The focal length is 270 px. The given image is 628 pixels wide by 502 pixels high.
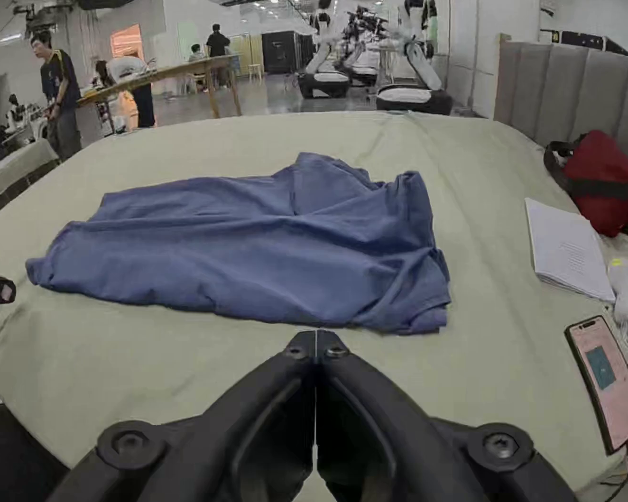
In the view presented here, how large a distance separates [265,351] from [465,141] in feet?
2.392

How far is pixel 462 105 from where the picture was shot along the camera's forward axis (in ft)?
8.920

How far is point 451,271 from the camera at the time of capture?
0.299 m

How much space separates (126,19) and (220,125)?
25.234ft

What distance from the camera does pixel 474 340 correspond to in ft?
0.748

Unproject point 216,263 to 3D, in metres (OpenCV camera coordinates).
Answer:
(-0.118, 0.017, 0.313)

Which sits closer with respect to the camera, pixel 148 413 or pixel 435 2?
pixel 148 413

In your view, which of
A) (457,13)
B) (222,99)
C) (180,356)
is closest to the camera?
(180,356)

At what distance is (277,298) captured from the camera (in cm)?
27.1

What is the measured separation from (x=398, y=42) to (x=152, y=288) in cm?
265.7

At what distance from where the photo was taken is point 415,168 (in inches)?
20.05

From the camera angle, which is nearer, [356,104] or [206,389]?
[206,389]

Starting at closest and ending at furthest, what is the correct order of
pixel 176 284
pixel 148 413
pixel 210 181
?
pixel 148 413, pixel 176 284, pixel 210 181

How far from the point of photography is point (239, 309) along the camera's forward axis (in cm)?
27.1

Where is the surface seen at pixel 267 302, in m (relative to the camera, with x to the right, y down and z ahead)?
(-0.047, 0.053, 0.271)

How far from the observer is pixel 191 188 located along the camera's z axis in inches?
18.87

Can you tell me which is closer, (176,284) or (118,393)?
(118,393)

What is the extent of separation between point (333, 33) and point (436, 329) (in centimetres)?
385.2

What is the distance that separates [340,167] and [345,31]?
3.700 m

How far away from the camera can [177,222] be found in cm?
36.7

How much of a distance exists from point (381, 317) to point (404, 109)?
7.675 feet

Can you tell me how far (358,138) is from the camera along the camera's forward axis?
0.676 meters

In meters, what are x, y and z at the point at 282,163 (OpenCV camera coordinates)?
(-0.069, -0.189, 0.563)
